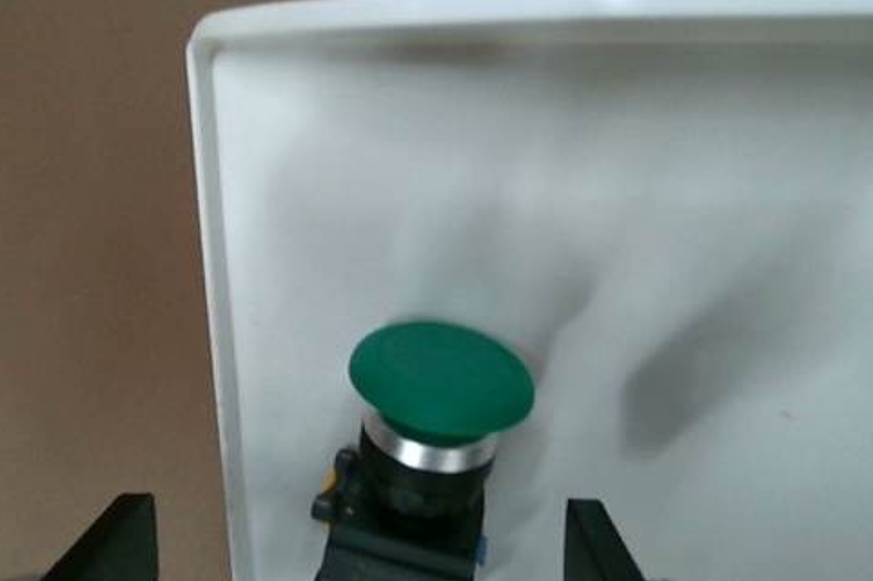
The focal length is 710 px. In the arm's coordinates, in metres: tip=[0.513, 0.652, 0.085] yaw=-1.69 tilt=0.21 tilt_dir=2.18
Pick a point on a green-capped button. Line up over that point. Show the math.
Green-capped button: at (441, 384)
Spot straight below the gripper: (383, 467)
Offset right in the picture ≈ 0.015 m
Offset up in the picture ≈ 0.023 m
Picture right, in the arm's axes = (cos(yaw), sin(yaw)) = (cos(-1.69), sin(-1.69)) = (-0.119, -0.993)
Picture up, in the arm's axes = (-sin(yaw), cos(yaw)) = (0.993, -0.119)
Move = offset right * picture right + offset up * picture up = 0.015 * (-0.119, -0.993) + 0.023 * (0.993, -0.119) = (0.021, -0.018) m
Target = tip + move = (0.513, 0.652) + (0.021, -0.018) = (0.534, 0.634) m
Distance to move = sqrt(0.021^2 + (-0.018)^2) = 0.028 m
Lined up before the move (within 0.02 m)? 0.028 >= 0.02, so no
